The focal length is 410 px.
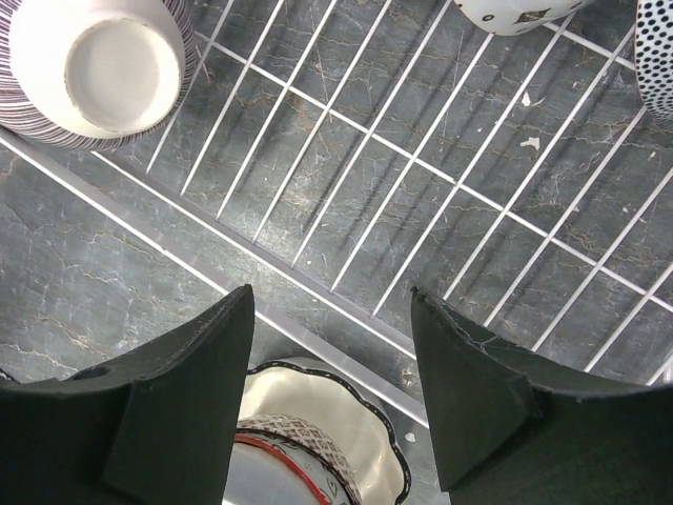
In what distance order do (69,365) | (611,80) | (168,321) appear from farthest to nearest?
(69,365), (168,321), (611,80)

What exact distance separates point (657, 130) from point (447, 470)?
9.04 inches

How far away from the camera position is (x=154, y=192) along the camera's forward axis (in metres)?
0.29

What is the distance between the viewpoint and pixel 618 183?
23.2 centimetres

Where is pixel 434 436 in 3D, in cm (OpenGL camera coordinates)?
(2.8, -5.1, -11.5)

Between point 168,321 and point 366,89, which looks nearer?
point 366,89

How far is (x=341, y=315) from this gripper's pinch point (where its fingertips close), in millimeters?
129

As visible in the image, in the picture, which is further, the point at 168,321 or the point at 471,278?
the point at 168,321

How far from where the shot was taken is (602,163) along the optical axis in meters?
0.23

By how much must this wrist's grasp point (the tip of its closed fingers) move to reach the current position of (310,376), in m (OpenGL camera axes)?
(-0.013, -0.054, -0.088)

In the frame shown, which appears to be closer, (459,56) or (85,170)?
(459,56)

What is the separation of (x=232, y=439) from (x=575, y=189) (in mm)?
226

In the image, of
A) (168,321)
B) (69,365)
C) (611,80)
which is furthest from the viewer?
(69,365)

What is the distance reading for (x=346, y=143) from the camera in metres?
0.26

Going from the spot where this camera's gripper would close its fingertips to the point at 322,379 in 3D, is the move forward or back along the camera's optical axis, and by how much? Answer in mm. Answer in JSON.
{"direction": "forward", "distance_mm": 86}

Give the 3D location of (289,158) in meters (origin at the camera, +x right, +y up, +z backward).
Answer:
(-0.031, 0.063, -0.270)

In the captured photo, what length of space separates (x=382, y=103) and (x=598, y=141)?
0.13 meters

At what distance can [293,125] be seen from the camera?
0.877ft

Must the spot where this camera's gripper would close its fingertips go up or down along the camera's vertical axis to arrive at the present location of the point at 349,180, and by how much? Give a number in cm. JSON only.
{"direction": "up", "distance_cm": 6.4}

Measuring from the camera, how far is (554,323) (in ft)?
0.81

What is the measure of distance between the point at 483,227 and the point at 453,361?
17.2 cm

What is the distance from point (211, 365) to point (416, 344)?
0.07 meters

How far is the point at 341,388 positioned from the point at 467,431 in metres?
0.15

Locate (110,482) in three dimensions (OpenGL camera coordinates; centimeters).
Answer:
(-3.3, -3.4, -6.0)

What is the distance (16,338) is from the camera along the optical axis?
0.34 meters

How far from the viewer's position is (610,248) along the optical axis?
216 millimetres

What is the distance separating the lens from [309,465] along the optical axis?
0.20 m
